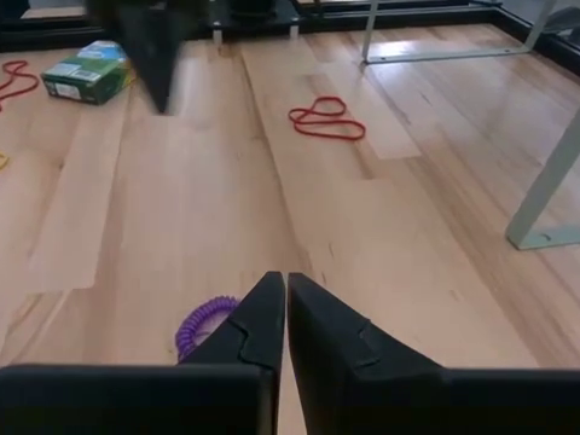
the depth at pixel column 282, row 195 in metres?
0.315
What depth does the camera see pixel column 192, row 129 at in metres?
0.378
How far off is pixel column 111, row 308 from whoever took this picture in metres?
0.230
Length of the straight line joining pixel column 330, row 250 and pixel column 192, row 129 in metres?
0.194
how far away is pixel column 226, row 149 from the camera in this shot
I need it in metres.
0.357
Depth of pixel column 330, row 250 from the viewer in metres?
0.276
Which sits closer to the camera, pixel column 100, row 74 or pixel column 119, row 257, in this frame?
pixel column 119, row 257
